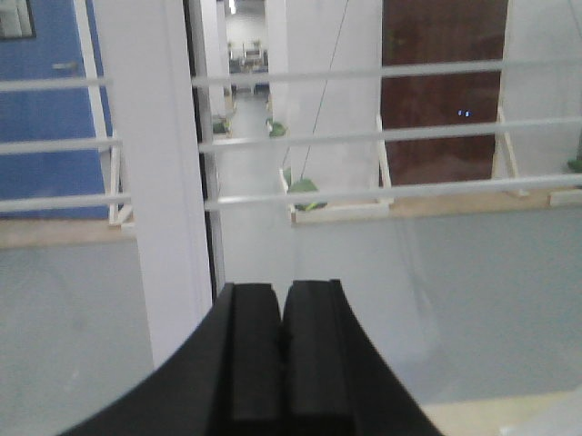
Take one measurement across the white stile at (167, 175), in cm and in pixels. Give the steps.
Physical span ≈ 7.9 cm
Edge pixels: (128, 182), (199, 171)
Span in the image = √((199 − 128)² + (182 − 171)²) = 72 px
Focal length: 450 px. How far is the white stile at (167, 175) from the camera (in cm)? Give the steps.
Depth = focal length × physical span / span in the image = 450 × 7.9 / 72 = 49.4 cm
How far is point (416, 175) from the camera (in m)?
0.516
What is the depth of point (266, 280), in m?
0.551
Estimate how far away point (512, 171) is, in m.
0.509
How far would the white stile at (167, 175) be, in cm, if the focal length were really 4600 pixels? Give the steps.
Depth = focal length × physical span / span in the image = 4600 × 7.9 / 72 = 504.7 cm
